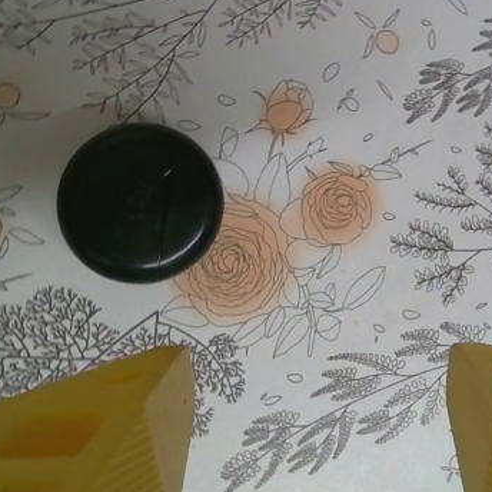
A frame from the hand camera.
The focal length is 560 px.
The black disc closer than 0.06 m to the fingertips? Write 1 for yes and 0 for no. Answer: 0
